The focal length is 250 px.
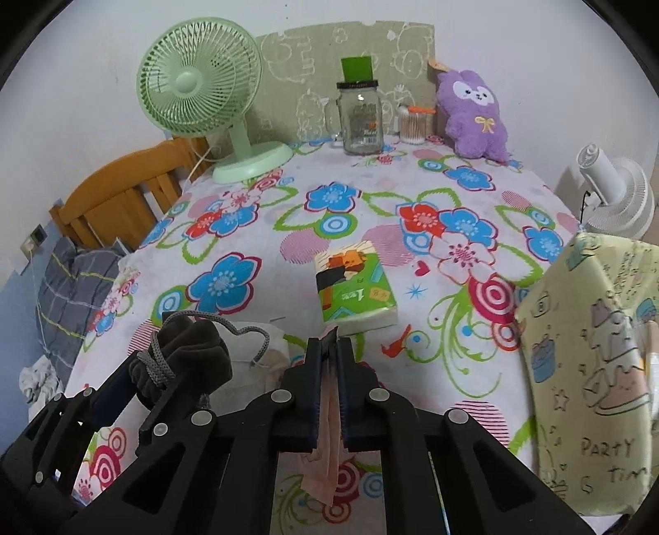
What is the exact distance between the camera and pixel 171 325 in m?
0.120

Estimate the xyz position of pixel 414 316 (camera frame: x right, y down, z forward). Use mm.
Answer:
(67, 26, 189)

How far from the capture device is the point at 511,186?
0.304 metres

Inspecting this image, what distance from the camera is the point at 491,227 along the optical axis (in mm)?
244

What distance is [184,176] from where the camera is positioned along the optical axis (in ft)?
1.913

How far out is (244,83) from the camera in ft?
0.898

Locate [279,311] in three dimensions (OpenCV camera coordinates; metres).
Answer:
(-0.041, 0.024, 0.211)

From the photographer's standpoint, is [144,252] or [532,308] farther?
[144,252]

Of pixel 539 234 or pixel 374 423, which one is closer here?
pixel 374 423

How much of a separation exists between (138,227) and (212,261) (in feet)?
2.258

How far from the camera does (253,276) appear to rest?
244mm

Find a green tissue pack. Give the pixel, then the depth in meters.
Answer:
(354,284), 0.185 meters

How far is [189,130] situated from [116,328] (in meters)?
0.320

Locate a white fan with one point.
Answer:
(618,193)

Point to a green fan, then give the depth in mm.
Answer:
[202, 90], 256 mm

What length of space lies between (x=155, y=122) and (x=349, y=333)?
1.483 feet

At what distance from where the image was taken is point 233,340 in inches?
7.38

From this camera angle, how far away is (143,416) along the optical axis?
0.500ft

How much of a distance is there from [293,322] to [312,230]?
11.9 centimetres

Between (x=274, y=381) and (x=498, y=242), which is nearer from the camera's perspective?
(x=274, y=381)

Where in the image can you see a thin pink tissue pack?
[327,432]

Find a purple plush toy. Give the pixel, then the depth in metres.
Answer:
[472,115], 0.334 metres

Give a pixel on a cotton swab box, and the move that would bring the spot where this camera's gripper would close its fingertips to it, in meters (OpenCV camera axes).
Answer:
[414,126], offset (0.170, -0.345, 0.282)
